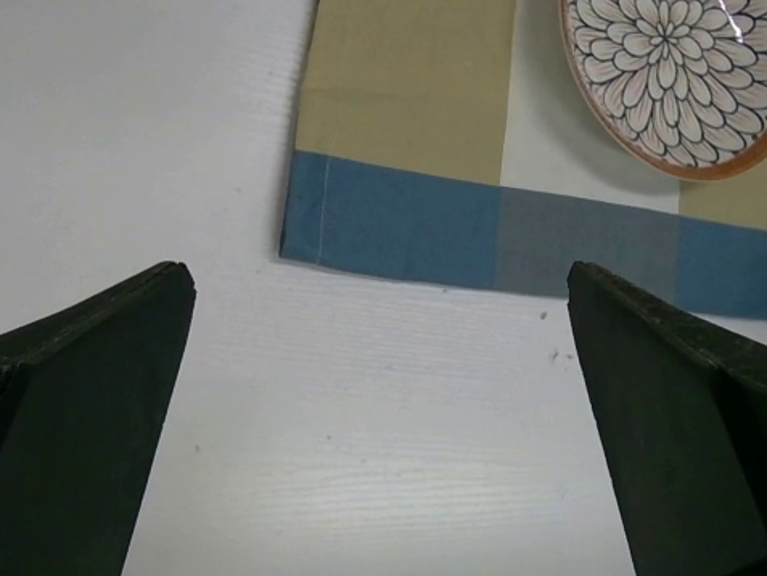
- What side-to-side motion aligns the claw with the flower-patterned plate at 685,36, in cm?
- 20 centimeters to the right
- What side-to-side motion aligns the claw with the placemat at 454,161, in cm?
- 4 centimeters to the right
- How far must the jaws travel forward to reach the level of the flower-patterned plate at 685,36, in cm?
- 29 centimeters
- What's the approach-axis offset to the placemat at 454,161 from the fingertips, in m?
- 0.18 meters
